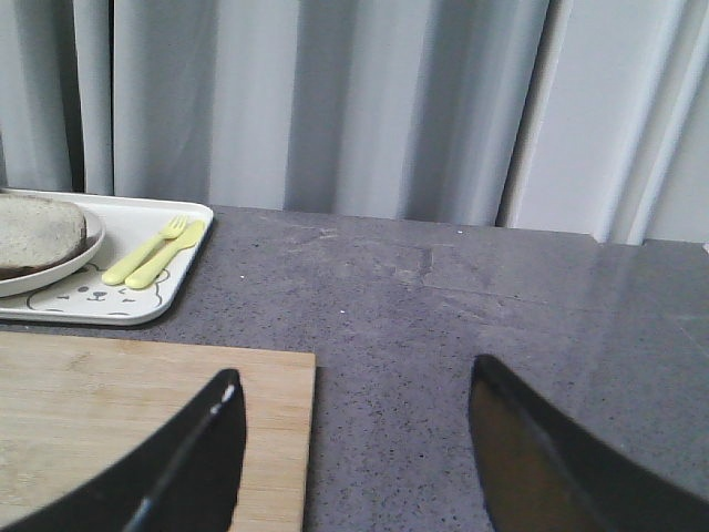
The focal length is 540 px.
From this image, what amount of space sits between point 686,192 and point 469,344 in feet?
1.468

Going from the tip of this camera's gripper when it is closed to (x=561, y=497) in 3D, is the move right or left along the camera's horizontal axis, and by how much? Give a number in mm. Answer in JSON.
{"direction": "right", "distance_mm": 23}

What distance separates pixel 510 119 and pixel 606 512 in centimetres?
70.7

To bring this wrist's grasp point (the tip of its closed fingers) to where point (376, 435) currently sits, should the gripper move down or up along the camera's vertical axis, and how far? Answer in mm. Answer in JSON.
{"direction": "down", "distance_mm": 97}

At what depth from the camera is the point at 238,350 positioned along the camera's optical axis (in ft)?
1.418

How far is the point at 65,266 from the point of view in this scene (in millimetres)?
501

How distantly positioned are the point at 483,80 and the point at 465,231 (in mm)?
195

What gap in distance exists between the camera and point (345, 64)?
689 mm

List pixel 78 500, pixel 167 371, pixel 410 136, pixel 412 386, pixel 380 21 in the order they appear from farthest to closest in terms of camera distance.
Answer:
pixel 410 136, pixel 380 21, pixel 412 386, pixel 167 371, pixel 78 500

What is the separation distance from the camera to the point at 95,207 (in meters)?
0.680

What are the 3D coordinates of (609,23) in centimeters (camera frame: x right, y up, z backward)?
(30.6, 27.1, -65.1)

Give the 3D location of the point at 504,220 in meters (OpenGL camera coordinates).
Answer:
(0.219, 0.047, -0.779)

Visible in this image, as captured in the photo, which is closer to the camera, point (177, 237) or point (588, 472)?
point (588, 472)

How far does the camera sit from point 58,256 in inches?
19.59

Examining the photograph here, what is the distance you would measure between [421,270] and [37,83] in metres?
0.520

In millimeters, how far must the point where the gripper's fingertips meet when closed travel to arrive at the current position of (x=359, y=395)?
319

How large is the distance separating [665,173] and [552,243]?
166mm

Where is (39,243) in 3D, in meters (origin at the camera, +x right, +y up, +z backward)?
(-0.285, 0.009, -0.503)

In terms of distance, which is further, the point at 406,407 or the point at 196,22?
the point at 196,22

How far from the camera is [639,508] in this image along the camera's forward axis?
0.062 meters

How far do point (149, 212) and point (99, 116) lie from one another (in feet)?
0.450

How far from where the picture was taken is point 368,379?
0.443 metres

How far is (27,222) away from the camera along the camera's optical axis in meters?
0.518

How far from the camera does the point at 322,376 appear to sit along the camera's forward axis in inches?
17.34

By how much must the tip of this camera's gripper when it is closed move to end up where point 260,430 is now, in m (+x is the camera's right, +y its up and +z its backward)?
(-0.062, -0.085, -0.244)

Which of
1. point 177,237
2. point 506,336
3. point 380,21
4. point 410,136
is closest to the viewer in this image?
point 506,336

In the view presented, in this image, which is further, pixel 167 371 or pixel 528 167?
pixel 528 167
